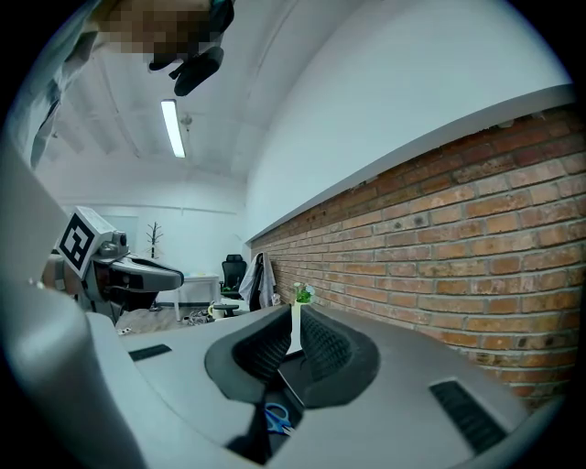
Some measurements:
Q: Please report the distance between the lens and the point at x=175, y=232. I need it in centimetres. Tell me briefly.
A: Seen from the camera, the point at x=175, y=232 lies at a depth of 259.4cm.
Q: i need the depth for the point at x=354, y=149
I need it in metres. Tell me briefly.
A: The distance between the lens and the point at x=354, y=149 is 0.529m.
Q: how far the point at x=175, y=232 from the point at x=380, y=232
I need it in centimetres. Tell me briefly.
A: The vector from the point at x=175, y=232 to the point at x=380, y=232 has a length of 374.1cm.
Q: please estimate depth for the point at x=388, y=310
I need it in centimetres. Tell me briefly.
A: Seen from the camera, the point at x=388, y=310 lies at a depth of 48.7cm.
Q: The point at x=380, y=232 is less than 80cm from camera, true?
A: yes
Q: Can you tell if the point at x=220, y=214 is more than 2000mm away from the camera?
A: yes
